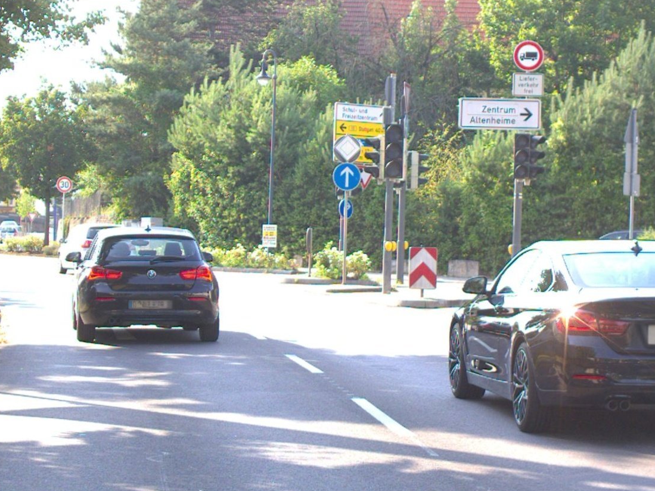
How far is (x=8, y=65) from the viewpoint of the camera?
28880 mm

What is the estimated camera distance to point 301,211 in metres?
67.7

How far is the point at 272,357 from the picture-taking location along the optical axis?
22829mm

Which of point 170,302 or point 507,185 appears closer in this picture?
point 170,302

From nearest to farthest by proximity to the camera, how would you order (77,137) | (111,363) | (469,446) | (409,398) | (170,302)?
(469,446)
(409,398)
(111,363)
(170,302)
(77,137)

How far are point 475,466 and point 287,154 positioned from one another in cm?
5595

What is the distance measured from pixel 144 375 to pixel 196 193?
177 feet

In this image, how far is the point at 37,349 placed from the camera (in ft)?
78.2

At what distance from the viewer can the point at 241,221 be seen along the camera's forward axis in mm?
70678

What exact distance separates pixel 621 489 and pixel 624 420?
1922 millimetres

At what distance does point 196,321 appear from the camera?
2450 cm

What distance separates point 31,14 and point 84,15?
0.70 meters

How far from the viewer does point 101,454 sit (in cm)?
1330

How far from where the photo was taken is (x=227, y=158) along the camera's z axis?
71189 mm

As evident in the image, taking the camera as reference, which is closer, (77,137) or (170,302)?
(170,302)

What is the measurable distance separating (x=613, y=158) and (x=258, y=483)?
48.4 m

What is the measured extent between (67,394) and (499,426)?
432 cm

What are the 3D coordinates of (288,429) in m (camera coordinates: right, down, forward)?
(-0.29, 1.35, 14.99)

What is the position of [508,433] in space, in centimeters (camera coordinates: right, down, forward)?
(132, 136, 1491)

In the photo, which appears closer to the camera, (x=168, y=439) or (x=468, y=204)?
(x=168, y=439)

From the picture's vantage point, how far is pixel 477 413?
1649 centimetres

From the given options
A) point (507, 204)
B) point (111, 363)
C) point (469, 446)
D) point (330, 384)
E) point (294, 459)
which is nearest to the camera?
point (294, 459)

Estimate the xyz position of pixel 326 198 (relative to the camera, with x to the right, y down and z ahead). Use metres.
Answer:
(-0.02, -1.51, 66.52)
